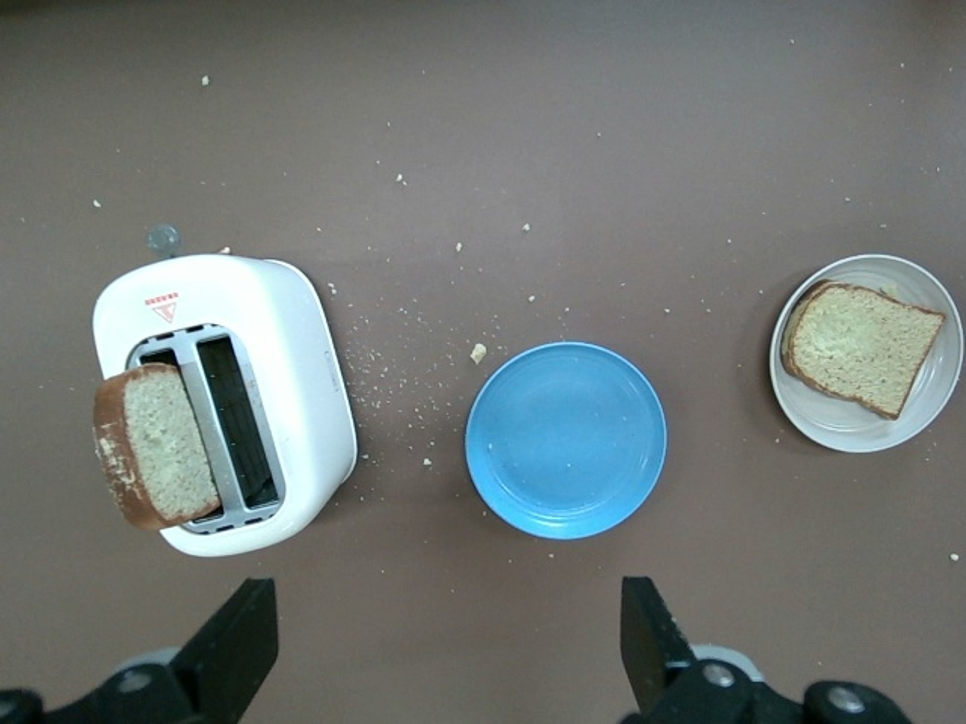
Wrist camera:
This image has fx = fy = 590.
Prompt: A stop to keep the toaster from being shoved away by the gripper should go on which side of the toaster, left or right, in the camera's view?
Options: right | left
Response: left

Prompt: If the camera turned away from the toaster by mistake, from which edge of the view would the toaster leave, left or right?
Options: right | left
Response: left

